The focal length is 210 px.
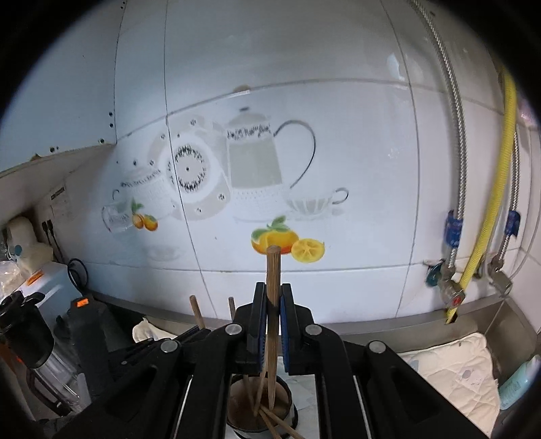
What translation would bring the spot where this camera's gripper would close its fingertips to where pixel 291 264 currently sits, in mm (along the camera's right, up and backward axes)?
(28, -9, -163)

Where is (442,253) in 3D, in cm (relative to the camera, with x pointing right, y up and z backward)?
(26.2, -3.1, -23.8)

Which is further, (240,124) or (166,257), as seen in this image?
(166,257)

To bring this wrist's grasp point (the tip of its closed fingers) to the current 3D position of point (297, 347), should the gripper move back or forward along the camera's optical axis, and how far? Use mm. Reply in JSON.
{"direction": "back", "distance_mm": 60}

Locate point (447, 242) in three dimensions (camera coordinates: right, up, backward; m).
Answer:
(0.241, -0.014, -0.208)

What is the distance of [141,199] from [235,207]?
0.570 feet

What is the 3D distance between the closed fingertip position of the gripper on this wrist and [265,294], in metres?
0.017

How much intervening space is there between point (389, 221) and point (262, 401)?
314mm

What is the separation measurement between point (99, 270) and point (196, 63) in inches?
21.31

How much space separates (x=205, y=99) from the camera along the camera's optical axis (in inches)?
8.74

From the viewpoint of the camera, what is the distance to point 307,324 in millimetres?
82

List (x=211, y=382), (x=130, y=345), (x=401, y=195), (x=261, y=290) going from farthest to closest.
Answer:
(x=130, y=345) → (x=401, y=195) → (x=261, y=290) → (x=211, y=382)

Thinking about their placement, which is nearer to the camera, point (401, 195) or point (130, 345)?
point (401, 195)

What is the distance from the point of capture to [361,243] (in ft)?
0.854

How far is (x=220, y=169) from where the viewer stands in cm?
25.7

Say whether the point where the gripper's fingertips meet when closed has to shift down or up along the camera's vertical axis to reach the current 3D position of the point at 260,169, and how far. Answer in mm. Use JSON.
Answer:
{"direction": "up", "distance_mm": 116}

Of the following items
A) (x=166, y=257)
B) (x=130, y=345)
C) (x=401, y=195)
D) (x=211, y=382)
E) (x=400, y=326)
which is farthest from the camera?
(x=130, y=345)

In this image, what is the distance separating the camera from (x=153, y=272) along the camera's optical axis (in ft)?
1.178

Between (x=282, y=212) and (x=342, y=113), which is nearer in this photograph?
(x=342, y=113)

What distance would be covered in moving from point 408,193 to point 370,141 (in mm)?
84

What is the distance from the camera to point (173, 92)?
0.222 m

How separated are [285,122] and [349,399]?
0.252 meters

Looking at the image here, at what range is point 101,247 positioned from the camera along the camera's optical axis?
0.374m

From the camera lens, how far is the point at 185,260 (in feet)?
1.073

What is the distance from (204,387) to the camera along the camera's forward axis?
0.148 feet

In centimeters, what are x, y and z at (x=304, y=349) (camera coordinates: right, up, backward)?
(1.2, -4.4, -6.9)

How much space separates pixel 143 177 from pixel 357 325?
0.431m
